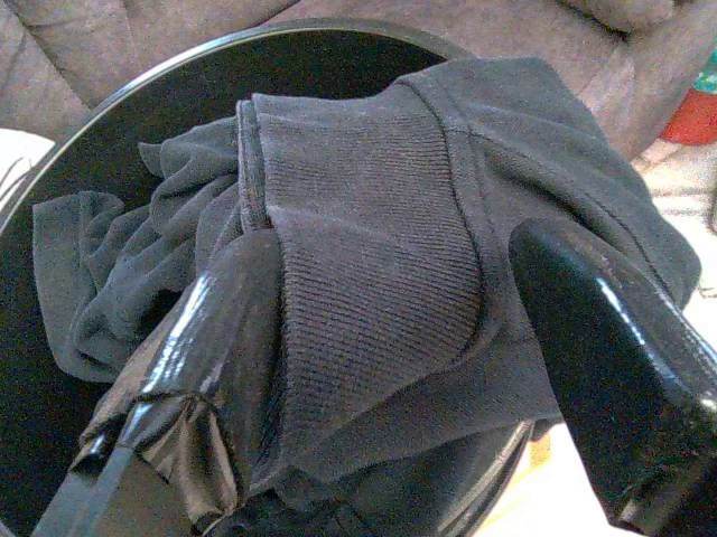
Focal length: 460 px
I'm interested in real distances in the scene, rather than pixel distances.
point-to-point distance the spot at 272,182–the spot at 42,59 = 85 cm
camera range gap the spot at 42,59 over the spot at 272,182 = 62 cm
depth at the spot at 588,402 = 7 cm
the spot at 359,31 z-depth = 26 cm
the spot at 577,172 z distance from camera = 14 cm
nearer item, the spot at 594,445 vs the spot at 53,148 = The spot at 594,445
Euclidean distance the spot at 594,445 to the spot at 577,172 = 9 cm
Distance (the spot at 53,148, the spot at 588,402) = 29 cm
